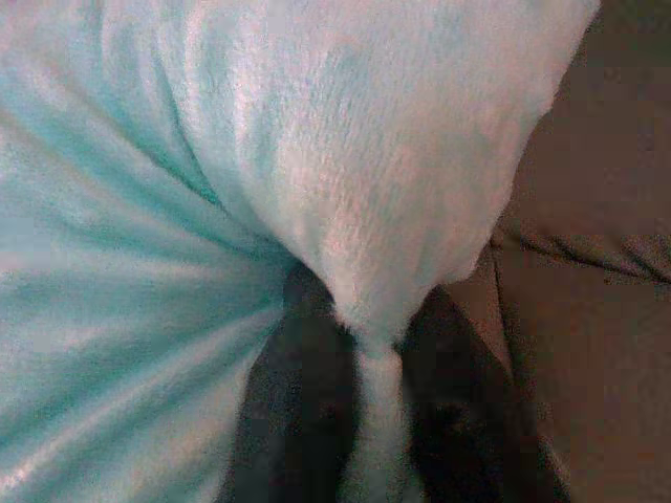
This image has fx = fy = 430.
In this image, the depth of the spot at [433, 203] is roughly 6.4 centimetres.
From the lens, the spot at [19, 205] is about 8.8 centimetres away.
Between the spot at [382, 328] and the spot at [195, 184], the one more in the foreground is the spot at [382, 328].
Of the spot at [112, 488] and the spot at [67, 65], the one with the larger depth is the spot at [67, 65].
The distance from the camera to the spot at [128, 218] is 9.0 centimetres.
